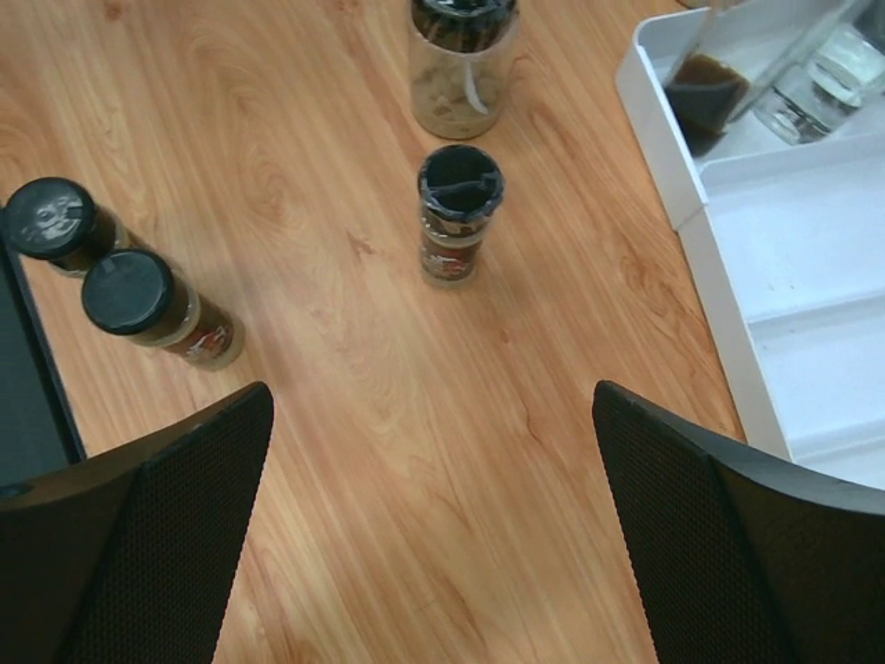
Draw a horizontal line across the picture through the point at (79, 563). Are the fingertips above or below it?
Above.

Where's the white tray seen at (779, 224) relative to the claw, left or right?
Right.

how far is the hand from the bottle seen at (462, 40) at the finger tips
22.0 centimetres.

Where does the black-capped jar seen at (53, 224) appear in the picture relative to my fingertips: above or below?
Above.

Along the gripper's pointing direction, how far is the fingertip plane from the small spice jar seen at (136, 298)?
8.0 centimetres.

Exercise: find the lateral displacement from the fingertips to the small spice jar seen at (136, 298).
13.1 centimetres to the left.

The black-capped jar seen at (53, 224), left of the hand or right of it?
Left.

